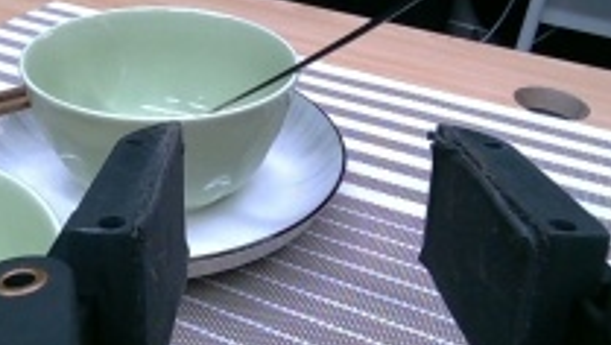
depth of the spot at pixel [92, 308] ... 7.2 centimeters.
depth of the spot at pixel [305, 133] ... 33.4 centimeters.
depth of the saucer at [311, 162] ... 31.9 centimeters.
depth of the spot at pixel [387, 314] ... 26.5 centimeters.
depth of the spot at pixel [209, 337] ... 24.3 centimeters.
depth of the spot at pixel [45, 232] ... 15.9 centimeters.
